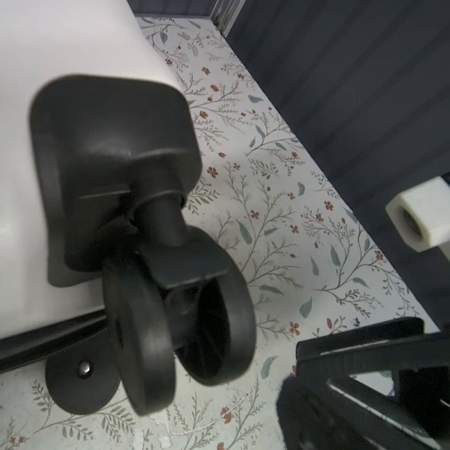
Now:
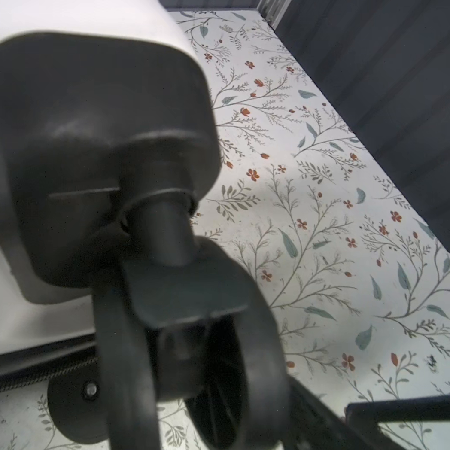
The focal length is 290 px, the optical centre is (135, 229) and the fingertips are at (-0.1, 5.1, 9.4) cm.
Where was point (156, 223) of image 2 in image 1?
[159, 216]
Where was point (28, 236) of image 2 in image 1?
[67, 230]
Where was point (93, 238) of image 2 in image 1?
[104, 230]
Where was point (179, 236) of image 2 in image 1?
[176, 225]
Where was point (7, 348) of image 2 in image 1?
[31, 326]
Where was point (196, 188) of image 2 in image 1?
[185, 189]
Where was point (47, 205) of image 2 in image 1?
[76, 205]
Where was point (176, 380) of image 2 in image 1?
[177, 330]
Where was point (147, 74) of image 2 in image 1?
[150, 107]
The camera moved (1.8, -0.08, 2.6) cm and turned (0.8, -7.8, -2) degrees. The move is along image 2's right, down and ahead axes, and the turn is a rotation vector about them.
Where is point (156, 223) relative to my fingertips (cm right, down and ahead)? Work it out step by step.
Same point in image 1: (159, 216)
Lens distortion: small
Without the rotation = (159, 216) rotated by (-0.8, 7.8, 2) degrees = (200, 221)
Disparity in x = 200 − 156 = 44 px
Pixels from centre = 200 − 135 = 65 px
Depth = (focal length × move right − pixels from centre × move ahead) ÷ disparity = (290 × 1.8 − 65 × 2.6) ÷ 44 = (522 − 169) ÷ 44 = 353 ÷ 44 = 8.0 cm
Right of the camera = (x − centre x) × depth ÷ focal length = (156 − 135) × 8.0 ÷ 290 = 0.6 cm
Down from the camera = (y − centre y) × depth ÷ focal length = (223 − 229) × 8.0 ÷ 290 = -0.2 cm
Offset = (right, down, depth) − fingertips = (0.6, -0.2, 8.0) − (-0.1, 5.1, 9.4) = (0.7, -5.3, -1.4) cm
Between the fingers? no
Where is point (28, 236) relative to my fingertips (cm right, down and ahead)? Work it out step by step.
Same point in image 1: (67, 230)
Lens distortion: small
Without the rotation = (67, 230) rotated by (-0.8, 7.8, 2) degrees = (108, 232)
Disparity in x = 108 − 28 = 80 px
Pixels from centre = 108 − 135 = -27 px
Depth = (focal length × move right − pixels from centre × move ahead) ÷ disparity = (290 × 1.8 − (-27) × 2.6) ÷ 80 = (522 − (-70.2)) ÷ 80 = 592.2 ÷ 80 = 7.4 cm
Right of the camera = (x − centre x) × depth ÷ focal length = (28 − 135) × 7.4 ÷ 290 = -2.7 cm
Down from the camera = (y − centre y) × depth ÷ focal length = (236 − 229) × 7.4 ÷ 290 = 0.2 cm
Offset = (right, down, depth) − fingertips = (-2.7, 0.2, 7.4) − (-0.1, 5.1, 9.4) = (-2.6, -4.9, -2.0) cm
Between the fingers? no
